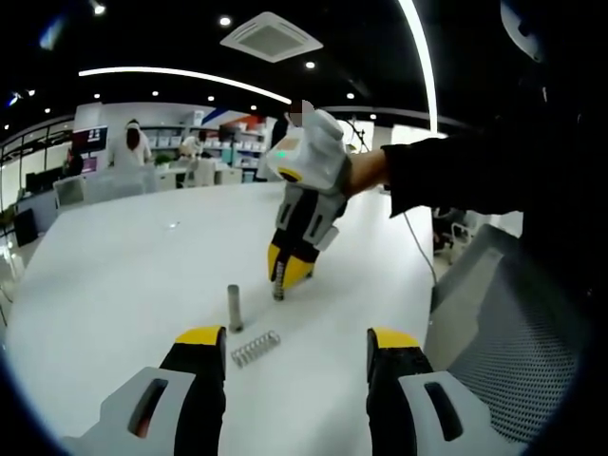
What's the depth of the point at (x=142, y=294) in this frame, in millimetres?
207 millimetres
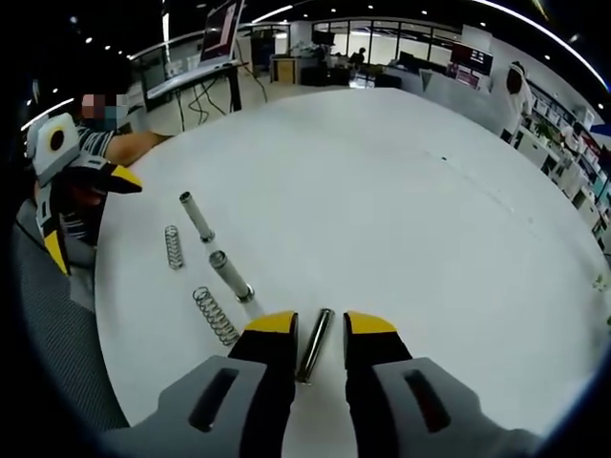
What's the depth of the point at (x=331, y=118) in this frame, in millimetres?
416 millimetres
